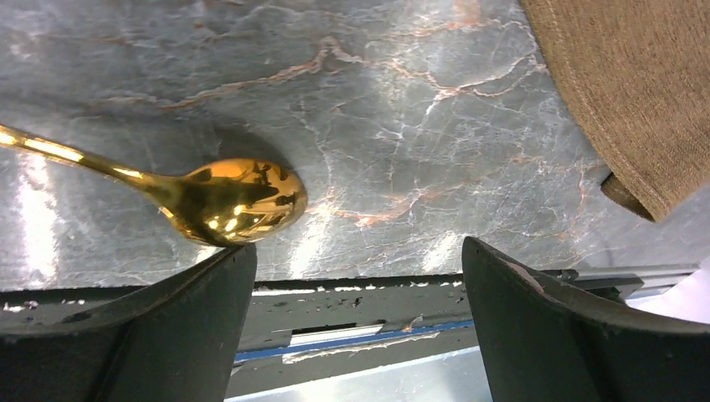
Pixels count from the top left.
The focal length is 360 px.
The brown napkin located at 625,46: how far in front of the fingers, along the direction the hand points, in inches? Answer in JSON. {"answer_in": 2.3}
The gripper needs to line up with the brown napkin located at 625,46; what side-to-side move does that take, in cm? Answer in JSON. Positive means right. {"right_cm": 10.8}
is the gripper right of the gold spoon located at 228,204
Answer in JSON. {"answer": true}
